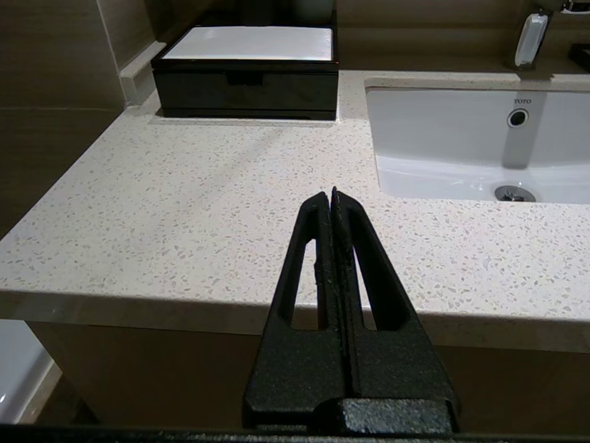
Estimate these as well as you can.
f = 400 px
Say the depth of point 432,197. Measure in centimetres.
60.1 cm
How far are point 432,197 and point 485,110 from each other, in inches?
6.1 in
